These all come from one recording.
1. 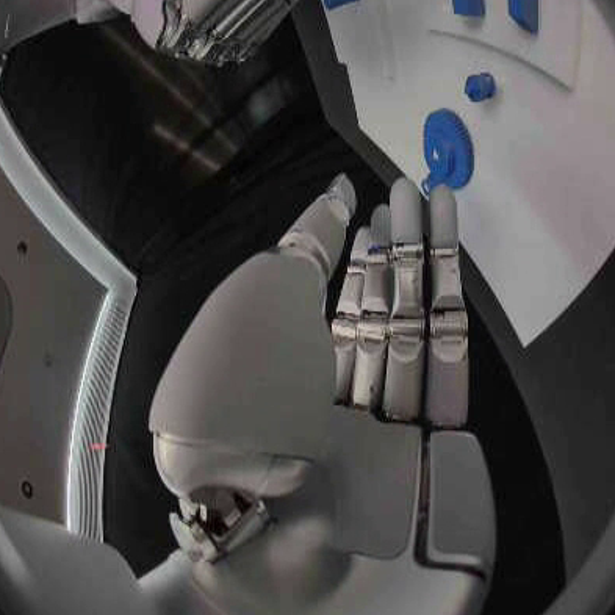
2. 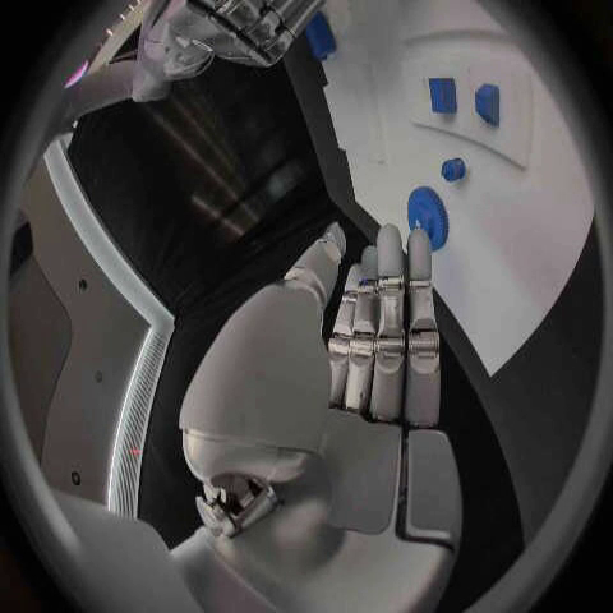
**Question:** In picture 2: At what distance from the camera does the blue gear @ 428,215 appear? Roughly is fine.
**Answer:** Roughly 15 centimeters.

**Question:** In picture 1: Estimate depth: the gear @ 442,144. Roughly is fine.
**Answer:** 14 centimeters.

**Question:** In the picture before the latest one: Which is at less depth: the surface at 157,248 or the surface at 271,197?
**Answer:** Pretty sure it's the surface at 271,197.

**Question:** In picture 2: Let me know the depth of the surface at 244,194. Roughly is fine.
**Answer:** 93 centimeters, roughly.

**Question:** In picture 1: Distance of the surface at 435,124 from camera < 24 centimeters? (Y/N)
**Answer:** Y

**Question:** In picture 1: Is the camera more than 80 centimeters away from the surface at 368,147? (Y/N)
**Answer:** N

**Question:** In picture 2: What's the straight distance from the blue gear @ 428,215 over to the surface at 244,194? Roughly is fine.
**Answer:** 105 centimeters

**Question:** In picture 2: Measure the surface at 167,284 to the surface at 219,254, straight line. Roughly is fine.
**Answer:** Roughly 57 centimeters in a straight line.

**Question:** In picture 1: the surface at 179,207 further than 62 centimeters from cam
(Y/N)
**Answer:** Y

